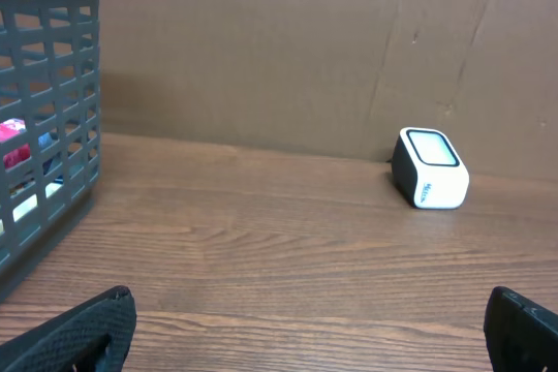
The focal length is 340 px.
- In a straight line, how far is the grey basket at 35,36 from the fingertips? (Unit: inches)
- I estimate 11.7 in.
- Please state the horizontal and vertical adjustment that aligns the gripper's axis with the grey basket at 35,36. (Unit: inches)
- It's 8.0 in left and 2.5 in up.
